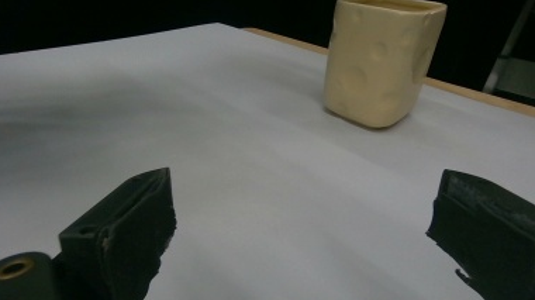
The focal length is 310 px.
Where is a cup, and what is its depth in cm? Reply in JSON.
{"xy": [386, 28], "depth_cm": 25.3}
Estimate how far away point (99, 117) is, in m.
0.314
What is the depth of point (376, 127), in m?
0.306
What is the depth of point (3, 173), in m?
0.237
